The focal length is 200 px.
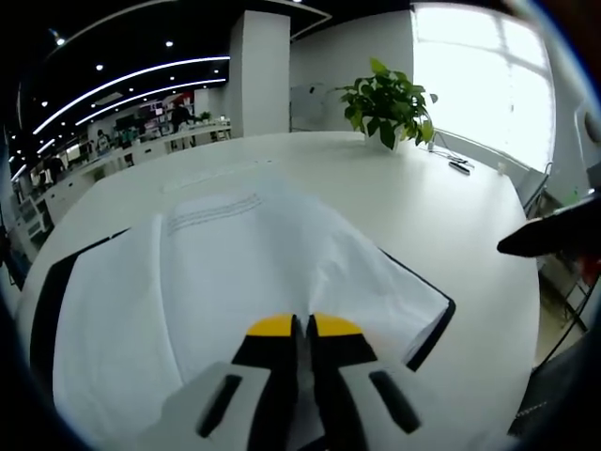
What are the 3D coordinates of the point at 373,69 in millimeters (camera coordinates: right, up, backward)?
(289, 635, -584)

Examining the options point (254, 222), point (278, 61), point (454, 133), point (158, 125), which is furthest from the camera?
point (158, 125)

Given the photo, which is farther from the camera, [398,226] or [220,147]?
[220,147]

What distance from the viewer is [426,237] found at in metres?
0.213

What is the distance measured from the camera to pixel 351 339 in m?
0.074

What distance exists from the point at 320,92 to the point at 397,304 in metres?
3.382

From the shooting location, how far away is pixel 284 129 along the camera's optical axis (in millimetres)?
2774

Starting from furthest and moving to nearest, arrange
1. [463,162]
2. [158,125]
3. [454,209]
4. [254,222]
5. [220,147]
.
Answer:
[158,125] > [463,162] > [220,147] > [454,209] > [254,222]

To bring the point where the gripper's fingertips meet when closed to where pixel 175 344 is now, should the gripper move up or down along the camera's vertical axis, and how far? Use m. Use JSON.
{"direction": "down", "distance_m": 0.019}

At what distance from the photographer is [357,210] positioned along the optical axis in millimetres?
264

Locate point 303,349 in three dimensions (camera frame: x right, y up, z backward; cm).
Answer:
(0.1, -7.7, -10.5)

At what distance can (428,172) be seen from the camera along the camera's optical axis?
18.86 inches

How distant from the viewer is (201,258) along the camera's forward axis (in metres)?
0.161

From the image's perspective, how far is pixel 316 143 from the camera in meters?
0.731

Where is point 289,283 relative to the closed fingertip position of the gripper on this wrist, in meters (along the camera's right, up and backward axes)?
(-0.013, 0.015, -0.027)

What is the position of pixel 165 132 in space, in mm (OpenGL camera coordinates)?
(-3054, 2083, -3267)

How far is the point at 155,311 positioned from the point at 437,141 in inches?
95.16

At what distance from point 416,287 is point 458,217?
8.98 inches

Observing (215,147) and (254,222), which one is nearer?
(254,222)

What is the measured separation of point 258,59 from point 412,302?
119.19 inches

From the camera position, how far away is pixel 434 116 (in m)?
1.590

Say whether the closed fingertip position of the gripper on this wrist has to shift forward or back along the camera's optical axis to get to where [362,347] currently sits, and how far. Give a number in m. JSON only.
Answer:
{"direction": "back", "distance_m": 0.047}

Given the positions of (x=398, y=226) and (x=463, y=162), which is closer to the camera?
(x=398, y=226)

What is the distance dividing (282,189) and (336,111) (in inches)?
113.65

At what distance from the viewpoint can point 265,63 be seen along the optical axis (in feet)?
6.651

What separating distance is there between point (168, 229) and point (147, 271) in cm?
6.9

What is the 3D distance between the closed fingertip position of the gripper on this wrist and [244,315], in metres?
0.042
